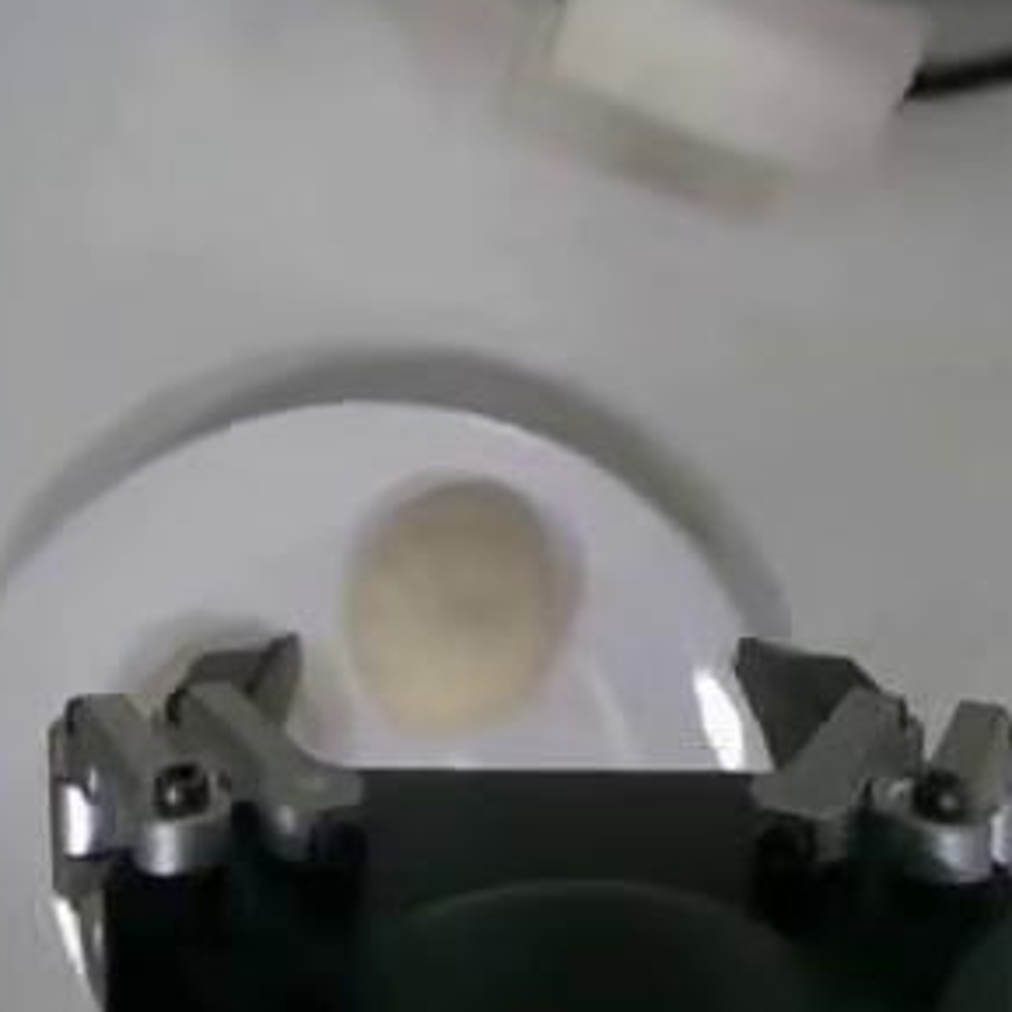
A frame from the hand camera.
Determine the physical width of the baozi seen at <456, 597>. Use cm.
7.9 centimeters

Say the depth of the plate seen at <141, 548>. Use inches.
15.1 inches

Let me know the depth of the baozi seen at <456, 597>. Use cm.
39.8 centimeters

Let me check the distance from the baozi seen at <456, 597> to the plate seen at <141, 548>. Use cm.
10.8 centimeters

